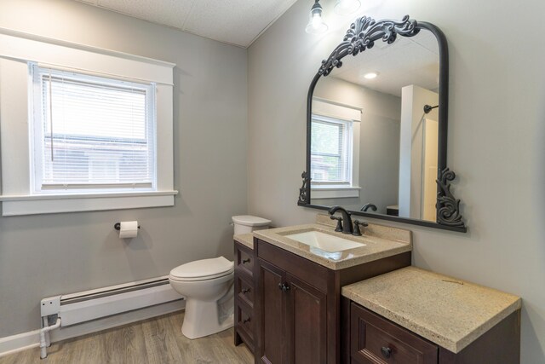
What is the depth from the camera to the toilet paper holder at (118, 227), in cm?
209.2
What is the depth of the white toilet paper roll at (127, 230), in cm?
205.7
